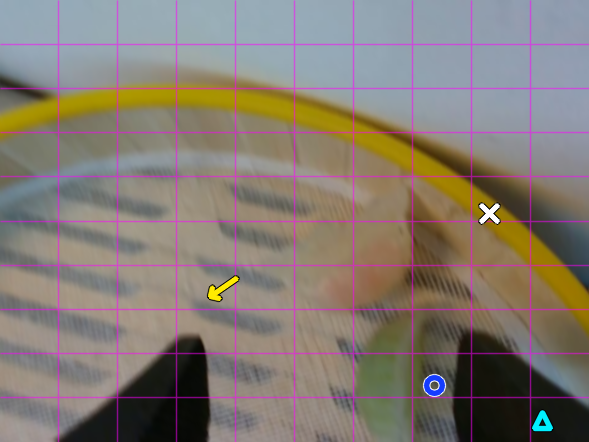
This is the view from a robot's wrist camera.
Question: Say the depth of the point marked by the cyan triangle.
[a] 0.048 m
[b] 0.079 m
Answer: [b]

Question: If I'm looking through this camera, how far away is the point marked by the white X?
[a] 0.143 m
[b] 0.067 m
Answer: [a]

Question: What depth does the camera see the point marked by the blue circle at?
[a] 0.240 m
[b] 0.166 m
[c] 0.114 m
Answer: [b]

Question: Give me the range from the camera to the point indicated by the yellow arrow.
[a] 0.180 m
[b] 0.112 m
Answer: [a]

